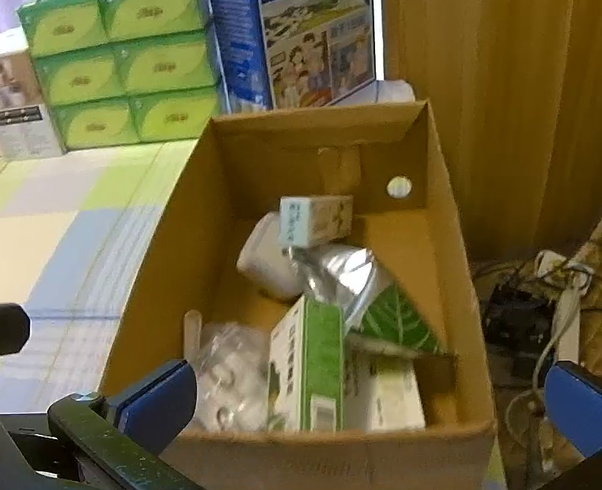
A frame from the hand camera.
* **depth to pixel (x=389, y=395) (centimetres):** 34.7
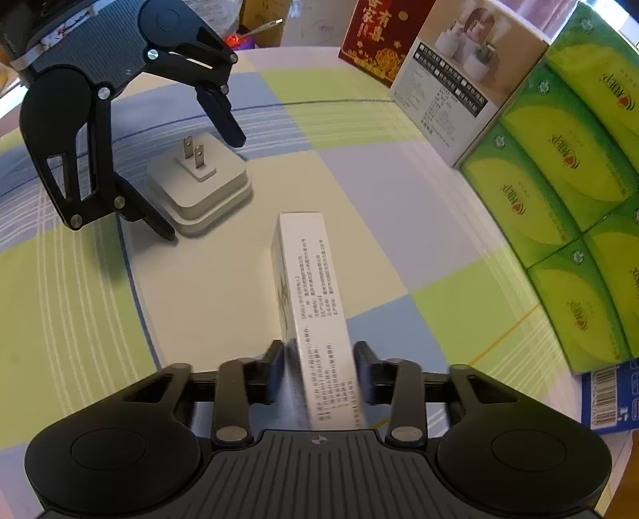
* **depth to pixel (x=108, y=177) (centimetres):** 12.5
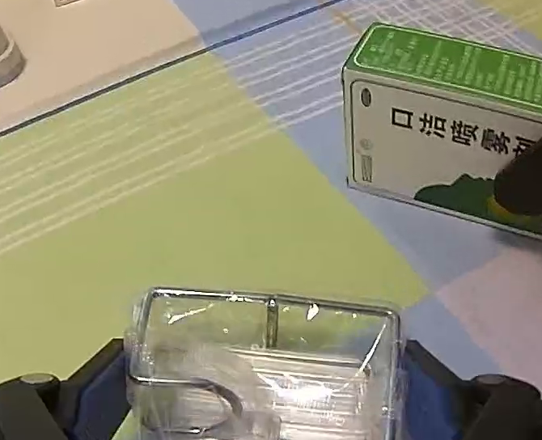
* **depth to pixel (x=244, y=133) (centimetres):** 25.1
